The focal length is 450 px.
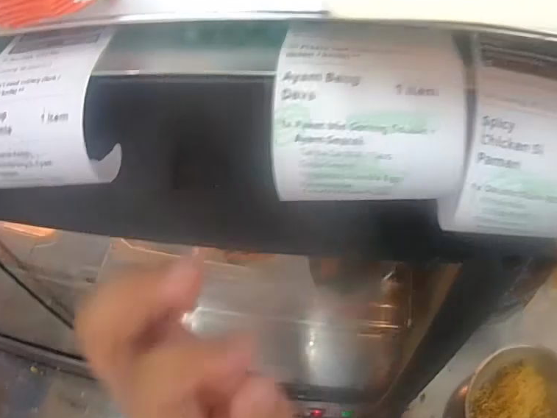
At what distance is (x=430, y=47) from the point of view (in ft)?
0.428

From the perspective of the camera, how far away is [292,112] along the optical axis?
12.8 cm

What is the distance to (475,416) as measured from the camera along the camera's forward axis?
0.592 metres

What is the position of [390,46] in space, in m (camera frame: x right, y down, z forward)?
(0.034, -0.050, 0.131)

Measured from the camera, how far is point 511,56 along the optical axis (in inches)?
5.00

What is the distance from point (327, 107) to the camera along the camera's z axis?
0.126 m

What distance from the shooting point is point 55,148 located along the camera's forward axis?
0.457ft

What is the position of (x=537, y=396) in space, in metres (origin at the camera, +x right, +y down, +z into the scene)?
(0.386, 0.298, 0.569)

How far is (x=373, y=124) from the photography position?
0.406ft

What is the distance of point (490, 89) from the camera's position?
120mm

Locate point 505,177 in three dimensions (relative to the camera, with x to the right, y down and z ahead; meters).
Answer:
(0.067, -0.008, 0.121)

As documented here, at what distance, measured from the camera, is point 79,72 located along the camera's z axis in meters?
0.137
